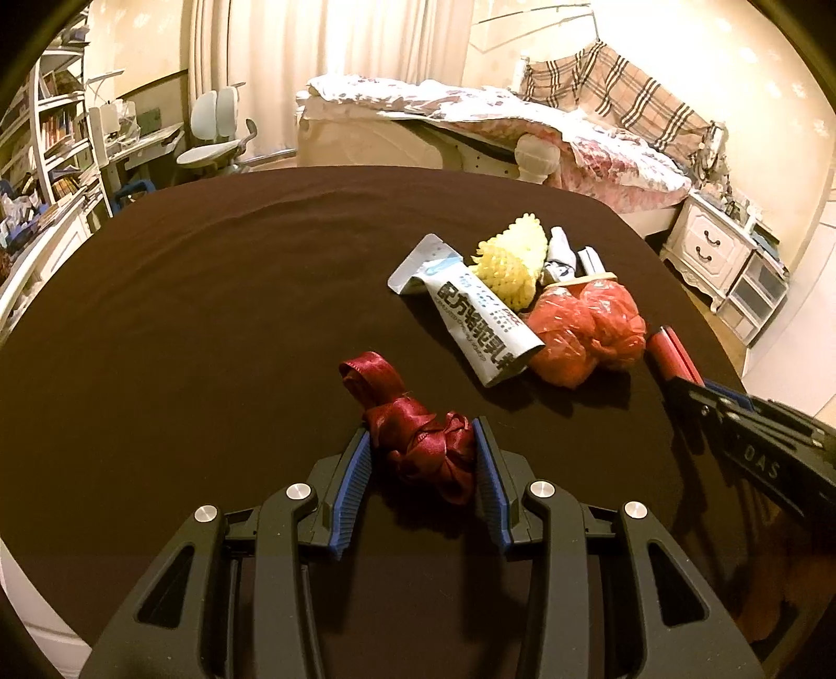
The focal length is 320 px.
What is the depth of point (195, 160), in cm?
132.7
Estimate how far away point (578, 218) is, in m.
0.313
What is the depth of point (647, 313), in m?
0.211
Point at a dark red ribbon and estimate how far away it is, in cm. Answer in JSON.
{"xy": [431, 451], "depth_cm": 10.1}
